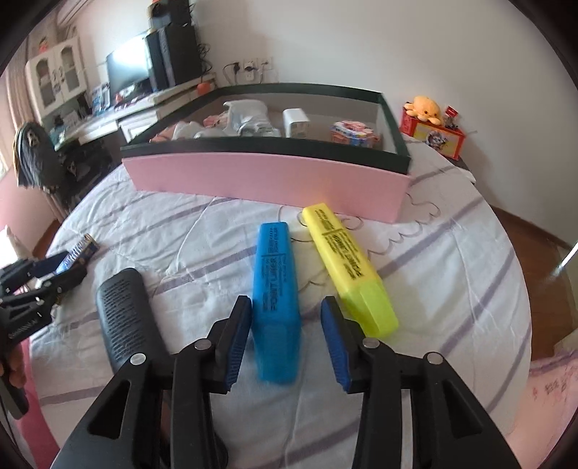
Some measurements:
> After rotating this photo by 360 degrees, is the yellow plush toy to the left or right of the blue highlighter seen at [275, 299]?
Right.
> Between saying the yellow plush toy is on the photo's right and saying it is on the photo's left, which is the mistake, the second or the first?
The second.
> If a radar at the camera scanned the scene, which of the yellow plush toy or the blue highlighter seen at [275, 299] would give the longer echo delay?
The yellow plush toy.
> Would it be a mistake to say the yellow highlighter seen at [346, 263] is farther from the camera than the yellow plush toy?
Yes.
